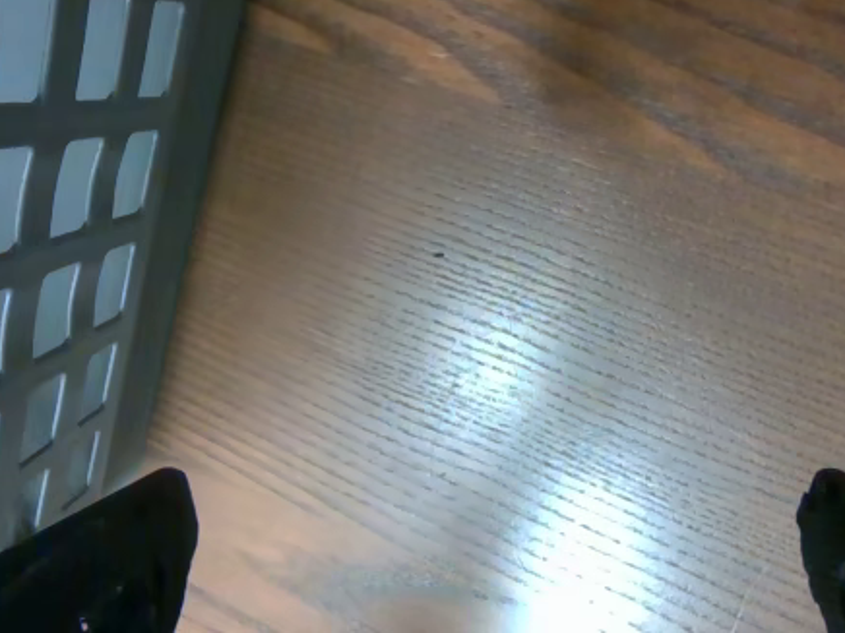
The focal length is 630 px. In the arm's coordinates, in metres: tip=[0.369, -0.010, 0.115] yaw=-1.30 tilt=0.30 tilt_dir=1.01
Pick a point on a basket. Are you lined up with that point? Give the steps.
Basket: at (41, 188)
Where the gripper would land: (565, 301)
Gap right in the picture ≈ -0.114 m
Gap up in the picture ≈ 0.043 m
Picture right, in the arm's axes = (cos(yaw), sin(yaw)) = (cos(-1.30), sin(-1.30)) = (0.267, -0.964)
Picture up, in the arm's axes = (-sin(yaw), cos(yaw)) = (0.964, 0.267)
Move = gap right × picture right + gap up × picture up = -0.114 × (0.267, -0.964) + 0.043 × (0.964, 0.267) = (0.011, 0.121) m
Goal = tip + move = (0.369, -0.010) + (0.011, 0.121) = (0.380, 0.111) m
Distance to move = √(0.011² + 0.121²) = 0.121 m
Lined up (within 0.02 m)? 0.121 ≥ 0.02, so no
